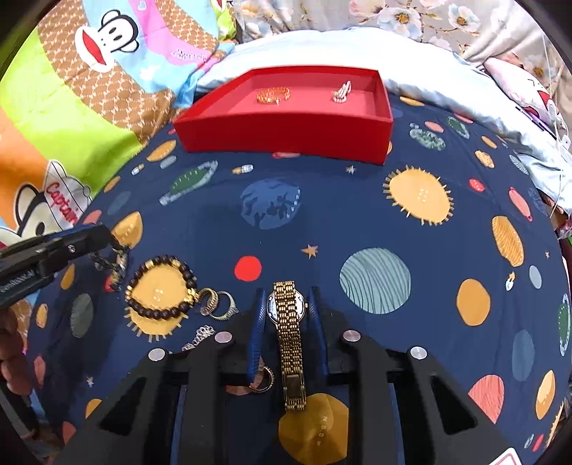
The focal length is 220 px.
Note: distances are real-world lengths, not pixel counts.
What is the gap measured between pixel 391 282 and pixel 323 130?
14.1cm

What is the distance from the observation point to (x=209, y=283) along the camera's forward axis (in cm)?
14.9

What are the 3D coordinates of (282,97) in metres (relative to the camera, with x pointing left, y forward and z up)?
(0.007, 0.317, 0.241)

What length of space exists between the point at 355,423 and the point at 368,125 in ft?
0.648

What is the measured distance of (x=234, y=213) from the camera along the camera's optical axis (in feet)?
0.594

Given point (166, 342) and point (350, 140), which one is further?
point (350, 140)

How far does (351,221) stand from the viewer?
0.164 metres

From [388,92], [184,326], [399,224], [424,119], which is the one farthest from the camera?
[388,92]

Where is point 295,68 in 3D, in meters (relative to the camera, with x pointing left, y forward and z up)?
(-0.015, 0.314, 0.314)

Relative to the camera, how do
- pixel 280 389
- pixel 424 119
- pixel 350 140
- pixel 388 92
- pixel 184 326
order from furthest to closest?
pixel 388 92, pixel 424 119, pixel 350 140, pixel 184 326, pixel 280 389

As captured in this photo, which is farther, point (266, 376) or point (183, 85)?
point (183, 85)

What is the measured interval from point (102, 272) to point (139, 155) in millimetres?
221

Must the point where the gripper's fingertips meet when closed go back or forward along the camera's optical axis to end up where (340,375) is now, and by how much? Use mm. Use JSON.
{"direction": "back", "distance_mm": 65}

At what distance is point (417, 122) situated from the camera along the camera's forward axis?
0.804 feet

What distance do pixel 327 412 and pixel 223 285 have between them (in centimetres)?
10.7

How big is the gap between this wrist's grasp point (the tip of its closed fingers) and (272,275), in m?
0.025

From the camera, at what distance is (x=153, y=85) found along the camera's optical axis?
34.1 centimetres

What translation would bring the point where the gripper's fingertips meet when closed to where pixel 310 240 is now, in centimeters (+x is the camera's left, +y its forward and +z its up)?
(-1.5, 3.0, 3.7)

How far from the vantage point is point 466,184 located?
0.172 metres

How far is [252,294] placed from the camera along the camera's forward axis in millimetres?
141

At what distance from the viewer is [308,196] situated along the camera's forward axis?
18.1 centimetres

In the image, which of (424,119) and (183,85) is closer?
(424,119)

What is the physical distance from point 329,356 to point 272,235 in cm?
10.7

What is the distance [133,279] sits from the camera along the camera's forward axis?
0.504 ft

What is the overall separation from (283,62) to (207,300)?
19.49 inches

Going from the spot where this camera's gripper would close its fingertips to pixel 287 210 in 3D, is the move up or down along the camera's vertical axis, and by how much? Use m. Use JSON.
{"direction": "up", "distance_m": 0.060}

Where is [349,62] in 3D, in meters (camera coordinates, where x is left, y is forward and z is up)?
(-0.133, 0.346, 0.382)
